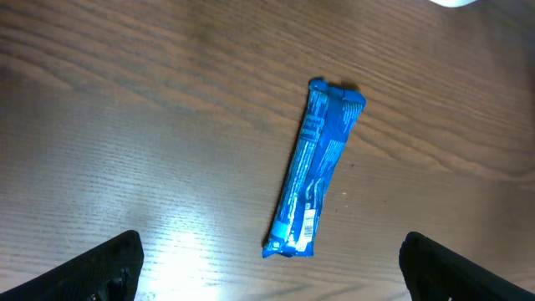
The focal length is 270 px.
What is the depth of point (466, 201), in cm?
38.8
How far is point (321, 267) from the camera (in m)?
0.344
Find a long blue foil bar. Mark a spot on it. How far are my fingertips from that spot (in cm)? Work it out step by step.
Where the fingertips would meet: at (267, 247), depth: about 9.5 cm
Long blue foil bar: at (335, 107), depth: about 26.9 cm
Forward = object depth - fingertip depth = 26.9 - 9.5 = 17.4 cm
Right of the fingertips: about 6.6 cm
Down from the fingertips: about -7.7 cm
Distance = sqrt(forward^2 + right^2 + down^2) = sqrt(17.4^2 + 6.6^2 + (-7.7)^2) = 20.1 cm
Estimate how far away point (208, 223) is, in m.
0.289
